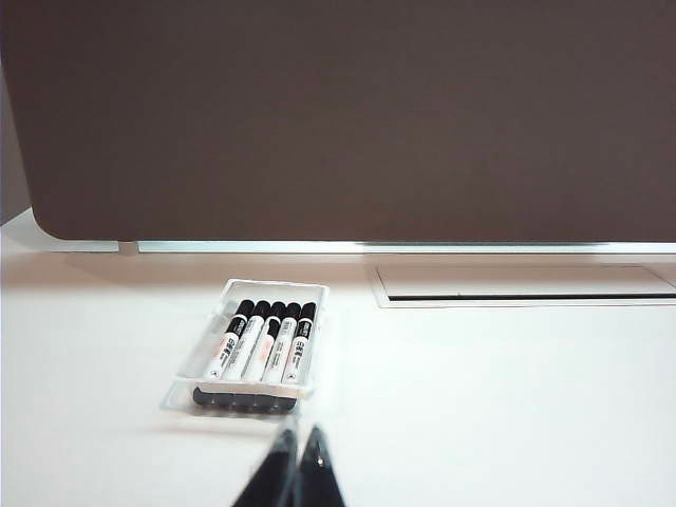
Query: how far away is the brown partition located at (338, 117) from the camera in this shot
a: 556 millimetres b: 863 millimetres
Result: a
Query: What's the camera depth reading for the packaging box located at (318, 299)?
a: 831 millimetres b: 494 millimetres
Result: b
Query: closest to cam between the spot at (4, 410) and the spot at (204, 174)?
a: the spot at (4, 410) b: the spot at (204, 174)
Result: a
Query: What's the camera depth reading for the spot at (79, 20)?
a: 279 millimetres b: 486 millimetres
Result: b
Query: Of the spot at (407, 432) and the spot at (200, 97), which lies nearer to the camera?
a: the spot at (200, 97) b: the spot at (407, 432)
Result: b
